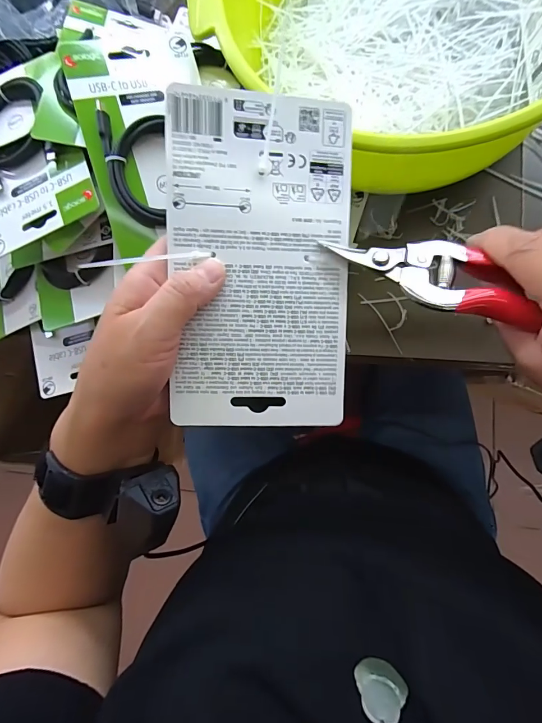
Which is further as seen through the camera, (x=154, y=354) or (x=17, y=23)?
(x=17, y=23)

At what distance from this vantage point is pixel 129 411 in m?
0.20

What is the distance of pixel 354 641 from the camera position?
18.9 cm

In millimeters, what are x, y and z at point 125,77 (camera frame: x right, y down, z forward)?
(-113, -222, 289)

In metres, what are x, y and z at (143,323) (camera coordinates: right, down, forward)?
(-0.062, -0.018, 0.178)

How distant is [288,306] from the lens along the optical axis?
8.24 inches

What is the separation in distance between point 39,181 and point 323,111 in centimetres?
23.4

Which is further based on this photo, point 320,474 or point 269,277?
point 320,474

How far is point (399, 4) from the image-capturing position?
292mm

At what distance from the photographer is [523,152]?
306 mm

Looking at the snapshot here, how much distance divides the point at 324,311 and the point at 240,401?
0.07 m

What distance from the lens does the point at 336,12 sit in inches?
11.76

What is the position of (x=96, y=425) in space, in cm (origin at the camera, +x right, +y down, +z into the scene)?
(-9.3, 3.4, 19.6)

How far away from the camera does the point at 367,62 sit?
0.962ft

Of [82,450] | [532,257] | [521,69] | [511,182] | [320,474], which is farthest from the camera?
[320,474]

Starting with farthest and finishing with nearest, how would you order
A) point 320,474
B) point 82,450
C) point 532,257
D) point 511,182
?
point 320,474 > point 511,182 > point 82,450 > point 532,257

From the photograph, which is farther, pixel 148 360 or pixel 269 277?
pixel 269 277

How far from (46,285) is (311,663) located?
34.0 cm

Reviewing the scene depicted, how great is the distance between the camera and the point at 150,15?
365 mm

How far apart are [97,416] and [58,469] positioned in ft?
0.16

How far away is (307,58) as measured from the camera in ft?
0.98

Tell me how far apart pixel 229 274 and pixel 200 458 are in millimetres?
401

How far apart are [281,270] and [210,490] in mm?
412
